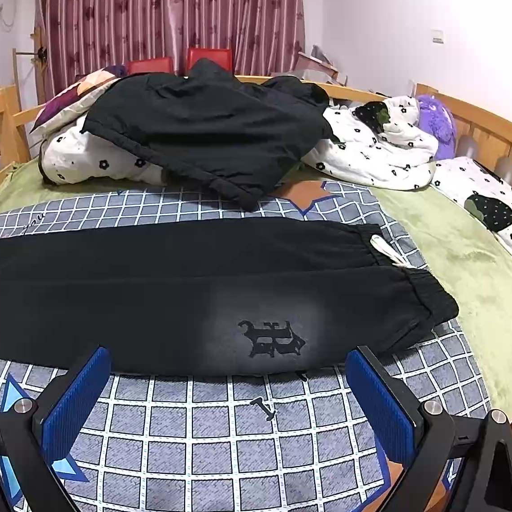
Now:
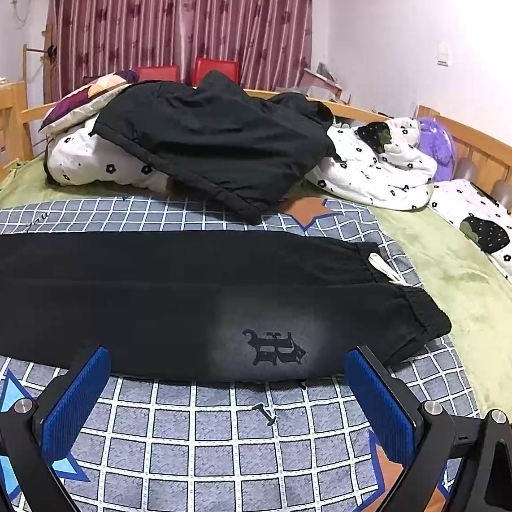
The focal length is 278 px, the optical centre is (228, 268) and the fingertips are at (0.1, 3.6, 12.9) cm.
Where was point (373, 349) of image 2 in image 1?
[373, 344]
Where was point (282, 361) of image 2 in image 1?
[281, 353]
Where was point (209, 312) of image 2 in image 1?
[203, 305]
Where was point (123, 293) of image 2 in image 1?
[117, 290]
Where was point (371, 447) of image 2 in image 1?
[376, 440]
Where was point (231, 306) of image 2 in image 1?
[227, 298]
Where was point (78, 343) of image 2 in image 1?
[77, 344]
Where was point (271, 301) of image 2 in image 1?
[268, 290]
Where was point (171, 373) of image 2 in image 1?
[166, 369]
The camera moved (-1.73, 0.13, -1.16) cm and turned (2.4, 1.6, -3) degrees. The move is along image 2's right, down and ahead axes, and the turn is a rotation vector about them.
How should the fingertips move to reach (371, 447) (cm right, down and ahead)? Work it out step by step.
Match in image 1: (376, 440)
Lens distortion: too large to triangulate
Estimated depth ≈ 22.5 cm
Right of the camera ≈ 15.6 cm
Down from the camera ≈ 19.5 cm
Offset = (right, down, depth) − fingertips = (15.6, 19.5, 22.5) − (0.1, 3.6, 12.9) = (15.5, 15.9, 9.6) cm
Is that point where the fingertips would close? no
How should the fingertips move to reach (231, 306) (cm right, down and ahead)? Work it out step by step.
Match in image 1: (227, 298)
Lens distortion: small
With the camera's turn undone = (227, 298) rotated by (-2.4, -1.6, 3) degrees = (217, 310)
Disparity in x = 217 − 231 = -14 px
Pixels from centre = 217 − 228 = -11 px
Depth = (focal length × move right − pixels from centre × move ahead) / disparity = (278 × (-1.73) − (-11) × (-1.16)) / (-14) = (-480.94 − 12.76) / (-14) = -493.7 / (-14) = 35.3 cm
Right of the camera ≈ 0.4 cm
Down from the camera ≈ 5.0 cm
Offset = (right, down, depth) − fingertips = (0.4, 5.0, 35.3) − (0.1, 3.6, 12.9) = (0.3, 1.4, 22.4) cm
Is that point where the fingertips would close? no
